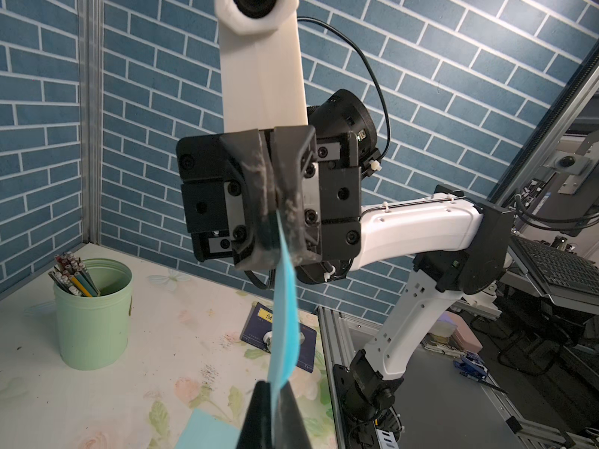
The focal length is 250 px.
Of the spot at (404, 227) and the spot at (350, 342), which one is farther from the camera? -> spot at (350, 342)
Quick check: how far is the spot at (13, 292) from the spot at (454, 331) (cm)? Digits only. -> 119.9
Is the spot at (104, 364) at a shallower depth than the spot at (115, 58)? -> yes
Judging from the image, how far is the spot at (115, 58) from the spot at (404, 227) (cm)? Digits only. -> 67.3
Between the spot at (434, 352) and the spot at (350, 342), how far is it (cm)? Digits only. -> 32.0
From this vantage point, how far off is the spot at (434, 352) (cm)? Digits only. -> 83.5
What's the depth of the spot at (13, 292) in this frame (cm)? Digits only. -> 44.7
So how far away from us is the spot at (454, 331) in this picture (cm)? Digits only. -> 87.9
